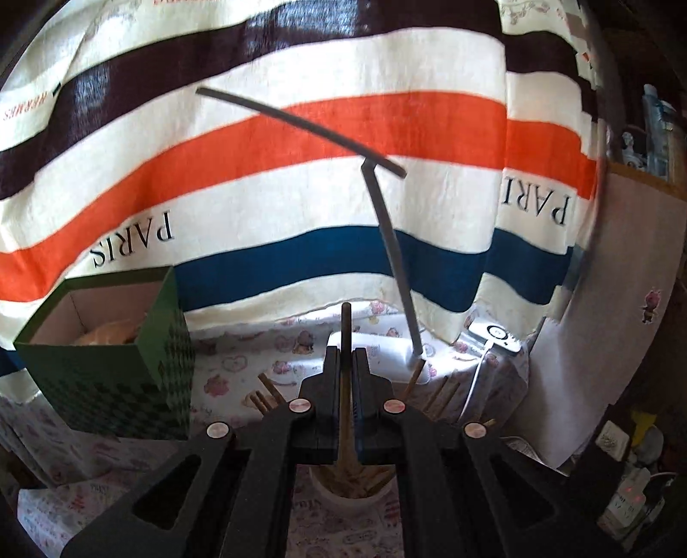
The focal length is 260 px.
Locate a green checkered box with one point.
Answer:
[112,348]

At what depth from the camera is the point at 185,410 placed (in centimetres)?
21.0

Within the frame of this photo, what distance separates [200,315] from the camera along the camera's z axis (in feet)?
0.965

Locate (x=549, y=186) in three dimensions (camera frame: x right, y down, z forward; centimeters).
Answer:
(21.6, -10.4, 19.6)

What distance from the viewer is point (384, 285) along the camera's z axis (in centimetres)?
32.2

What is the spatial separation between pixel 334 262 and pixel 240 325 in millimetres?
143

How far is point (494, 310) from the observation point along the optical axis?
31.2 centimetres

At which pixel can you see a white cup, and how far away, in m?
[350, 493], 0.215 m

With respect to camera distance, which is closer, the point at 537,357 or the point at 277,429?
the point at 277,429

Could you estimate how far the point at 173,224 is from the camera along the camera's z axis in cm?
24.9

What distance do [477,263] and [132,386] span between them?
1.047 feet

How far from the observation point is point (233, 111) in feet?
0.692

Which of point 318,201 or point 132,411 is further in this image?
point 318,201

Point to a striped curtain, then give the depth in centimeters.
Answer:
(297, 154), 23.5 centimeters

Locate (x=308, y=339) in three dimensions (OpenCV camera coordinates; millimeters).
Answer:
(-44, 71, 349)

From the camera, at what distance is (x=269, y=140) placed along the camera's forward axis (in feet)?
0.740

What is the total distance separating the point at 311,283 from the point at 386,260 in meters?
0.095

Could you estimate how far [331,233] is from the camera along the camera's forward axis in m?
0.290

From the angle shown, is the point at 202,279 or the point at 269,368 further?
the point at 269,368

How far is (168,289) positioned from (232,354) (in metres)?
0.130
